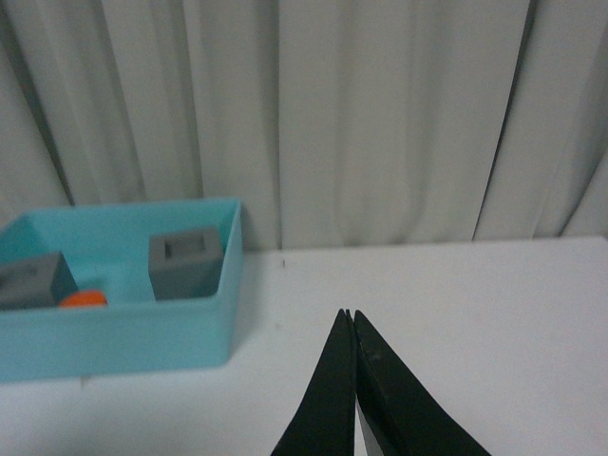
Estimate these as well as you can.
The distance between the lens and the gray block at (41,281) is 17 in.
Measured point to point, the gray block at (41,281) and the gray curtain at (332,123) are 16 in apart.
